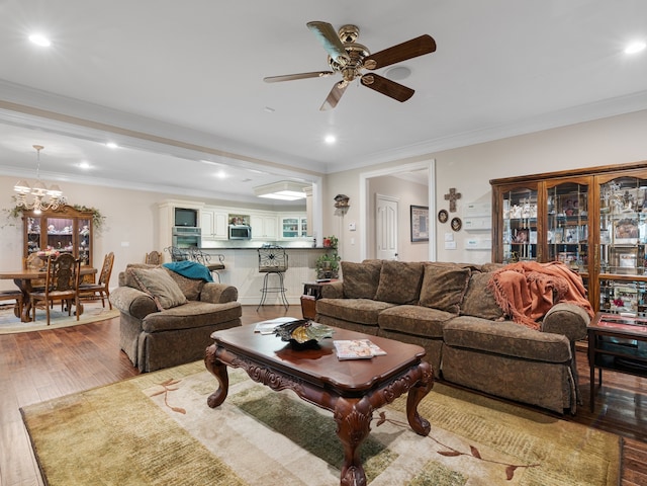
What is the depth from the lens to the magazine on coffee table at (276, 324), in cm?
239.8
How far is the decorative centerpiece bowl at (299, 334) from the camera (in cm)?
195.0
